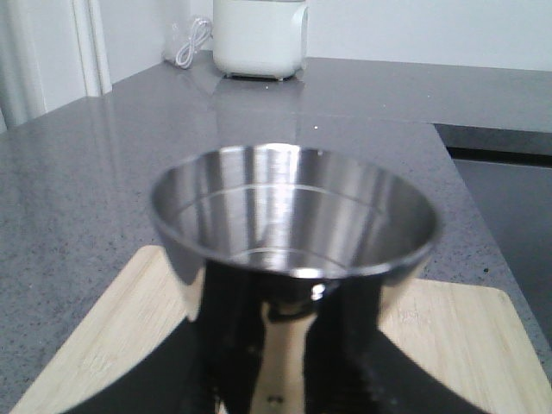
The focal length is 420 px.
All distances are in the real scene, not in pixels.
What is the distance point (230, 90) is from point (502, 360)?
0.70 meters

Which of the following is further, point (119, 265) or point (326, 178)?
point (119, 265)

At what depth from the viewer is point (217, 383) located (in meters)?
0.08

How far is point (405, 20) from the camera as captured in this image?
3.797 ft

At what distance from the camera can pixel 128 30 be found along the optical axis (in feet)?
2.91

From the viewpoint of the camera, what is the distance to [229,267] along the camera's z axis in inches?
2.50

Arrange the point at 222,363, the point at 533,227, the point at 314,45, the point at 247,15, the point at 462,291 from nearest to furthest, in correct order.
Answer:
the point at 222,363 → the point at 462,291 → the point at 533,227 → the point at 247,15 → the point at 314,45

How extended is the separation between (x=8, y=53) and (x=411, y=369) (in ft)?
2.36

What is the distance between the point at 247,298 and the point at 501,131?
2.465 ft

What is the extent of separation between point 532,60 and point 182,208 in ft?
4.39

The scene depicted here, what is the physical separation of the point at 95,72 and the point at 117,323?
2.072 feet

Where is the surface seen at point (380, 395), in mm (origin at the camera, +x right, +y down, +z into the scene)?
(16, 31, 64)

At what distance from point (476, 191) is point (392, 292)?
0.74 m

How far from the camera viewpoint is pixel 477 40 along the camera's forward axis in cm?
116.5

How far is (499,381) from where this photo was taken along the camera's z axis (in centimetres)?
23.5

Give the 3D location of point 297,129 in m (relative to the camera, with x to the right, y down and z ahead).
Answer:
(0.032, -0.093, 0.660)

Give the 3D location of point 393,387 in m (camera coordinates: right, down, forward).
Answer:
(0.018, 0.030, 0.064)

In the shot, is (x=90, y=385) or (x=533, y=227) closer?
(x=90, y=385)

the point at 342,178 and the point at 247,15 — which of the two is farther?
the point at 247,15

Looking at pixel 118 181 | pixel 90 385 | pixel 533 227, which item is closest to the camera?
pixel 90 385

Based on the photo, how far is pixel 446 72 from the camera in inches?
43.90

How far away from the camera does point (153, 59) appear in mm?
1004

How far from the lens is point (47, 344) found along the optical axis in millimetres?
268
